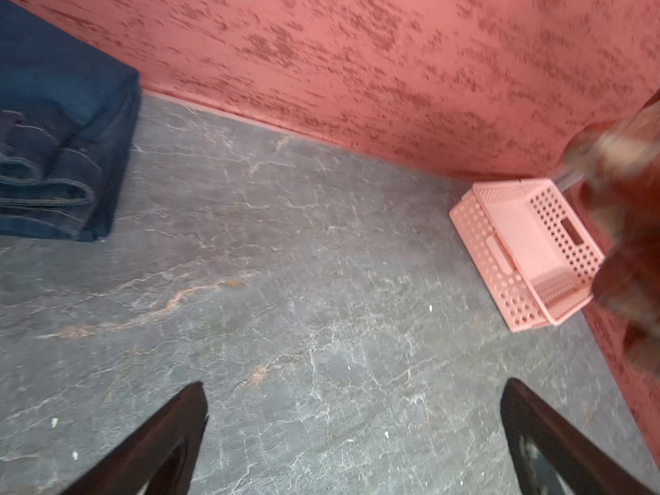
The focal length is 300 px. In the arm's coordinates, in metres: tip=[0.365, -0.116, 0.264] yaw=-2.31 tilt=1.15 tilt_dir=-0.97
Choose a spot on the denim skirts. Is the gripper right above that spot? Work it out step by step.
Denim skirts: pixel (22, 147)
Going straight down, the gripper lands at: (223, 439)
Offset right in the picture ≈ -0.198 m
Offset up in the picture ≈ 0.164 m
Picture right, in the arm's axes = (cos(yaw), sin(yaw)) = (cos(-2.31), sin(-2.31)) = (-0.674, -0.739)
Picture up, in the arm's axes = (-sin(yaw), cos(yaw)) = (0.739, -0.674)
Move = offset right * picture right + offset up * picture up = -0.198 * (-0.674, -0.739) + 0.164 * (0.739, -0.674) = (0.255, 0.036) m
Goal = tip + move = (0.365, -0.116) + (0.255, 0.036) = (0.620, -0.080) m
Distance to move = sqrt(0.255^2 + 0.036^2) = 0.258 m
Lined up (within 0.02 m)? 0.258 >= 0.02, so no
